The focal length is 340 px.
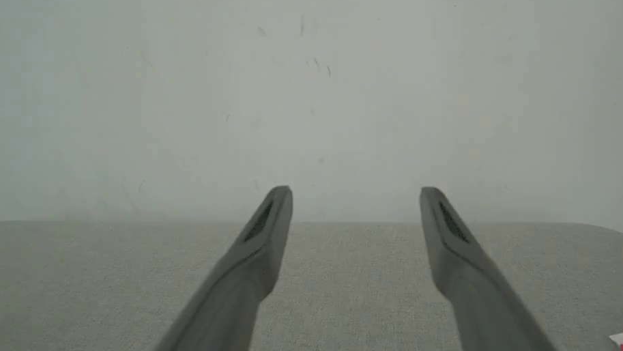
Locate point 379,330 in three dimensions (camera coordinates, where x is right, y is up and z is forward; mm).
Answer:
(56, -128, 272)

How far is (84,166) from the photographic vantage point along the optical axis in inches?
27.62

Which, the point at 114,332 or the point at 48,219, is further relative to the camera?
the point at 48,219

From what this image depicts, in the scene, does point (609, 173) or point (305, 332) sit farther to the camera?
point (609, 173)

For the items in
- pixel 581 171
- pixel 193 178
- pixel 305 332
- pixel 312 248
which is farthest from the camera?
pixel 193 178

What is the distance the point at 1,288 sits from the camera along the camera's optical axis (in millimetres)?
381

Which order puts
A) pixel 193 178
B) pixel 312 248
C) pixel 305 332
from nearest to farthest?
pixel 305 332 → pixel 312 248 → pixel 193 178

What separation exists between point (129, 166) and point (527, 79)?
0.696 meters

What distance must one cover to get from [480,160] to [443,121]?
0.091 metres

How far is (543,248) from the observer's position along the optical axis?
0.354 meters

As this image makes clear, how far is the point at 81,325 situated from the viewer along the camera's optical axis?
316 millimetres

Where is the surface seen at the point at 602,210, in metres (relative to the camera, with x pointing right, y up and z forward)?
(0.483, -0.058, 0.496)

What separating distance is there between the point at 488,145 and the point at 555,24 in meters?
0.188

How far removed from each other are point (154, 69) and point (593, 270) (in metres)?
0.667

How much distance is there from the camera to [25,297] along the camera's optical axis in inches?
14.27

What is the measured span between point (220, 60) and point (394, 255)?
0.403 m

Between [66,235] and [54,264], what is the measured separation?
0.304 feet

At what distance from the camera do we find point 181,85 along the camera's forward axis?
58.7 cm

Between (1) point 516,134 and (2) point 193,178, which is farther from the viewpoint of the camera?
(2) point 193,178

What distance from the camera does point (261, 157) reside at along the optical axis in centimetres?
60.5

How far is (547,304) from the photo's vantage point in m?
0.276

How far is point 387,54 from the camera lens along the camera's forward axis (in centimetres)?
49.1

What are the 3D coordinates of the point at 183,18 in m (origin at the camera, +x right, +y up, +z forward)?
(-0.190, 0.237, 0.543)
